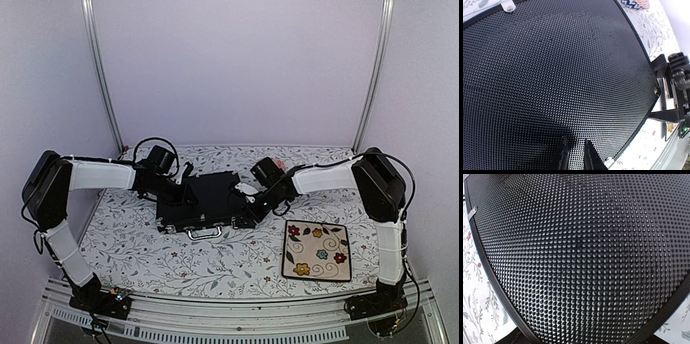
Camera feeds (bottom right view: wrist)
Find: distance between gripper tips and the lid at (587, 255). 2.8 inches away.
